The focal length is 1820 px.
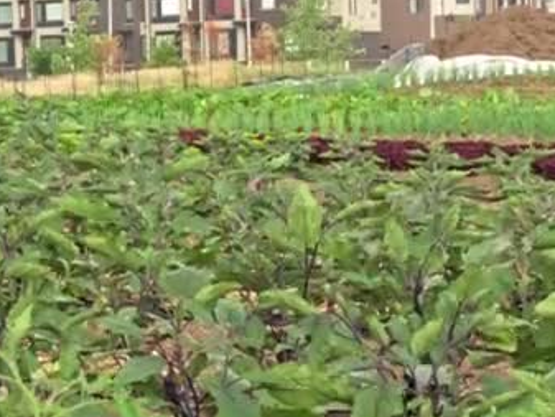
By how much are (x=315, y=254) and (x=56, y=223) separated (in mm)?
988

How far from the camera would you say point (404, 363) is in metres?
3.38

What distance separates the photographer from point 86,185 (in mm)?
7124

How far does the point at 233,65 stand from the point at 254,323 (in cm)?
3859

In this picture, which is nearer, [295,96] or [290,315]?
[290,315]

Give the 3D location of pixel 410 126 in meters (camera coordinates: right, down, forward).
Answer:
(1.26, -0.78, 17.12)

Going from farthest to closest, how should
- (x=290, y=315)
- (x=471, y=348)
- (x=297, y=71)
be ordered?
(x=297, y=71) → (x=290, y=315) → (x=471, y=348)

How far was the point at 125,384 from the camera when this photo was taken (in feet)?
11.4

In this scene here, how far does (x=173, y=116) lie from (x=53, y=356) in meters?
15.8

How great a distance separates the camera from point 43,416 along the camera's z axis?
10.1 feet

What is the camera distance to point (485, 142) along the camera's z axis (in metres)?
14.9

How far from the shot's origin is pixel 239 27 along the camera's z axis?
79.1 metres

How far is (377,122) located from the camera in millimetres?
17223

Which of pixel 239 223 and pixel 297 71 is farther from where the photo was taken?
pixel 297 71

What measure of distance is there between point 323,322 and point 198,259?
1.36 m

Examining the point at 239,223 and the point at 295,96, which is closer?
the point at 239,223

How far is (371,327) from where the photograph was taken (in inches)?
137

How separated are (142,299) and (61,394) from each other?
3.90 ft

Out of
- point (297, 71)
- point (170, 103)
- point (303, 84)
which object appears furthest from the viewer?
point (297, 71)

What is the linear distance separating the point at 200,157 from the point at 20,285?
2.13m

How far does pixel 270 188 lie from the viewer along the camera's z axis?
638 cm

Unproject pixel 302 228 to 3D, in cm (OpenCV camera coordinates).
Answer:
(6, 5, 452)

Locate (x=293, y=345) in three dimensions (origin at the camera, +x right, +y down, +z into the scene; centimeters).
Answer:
(4, 33, 433)
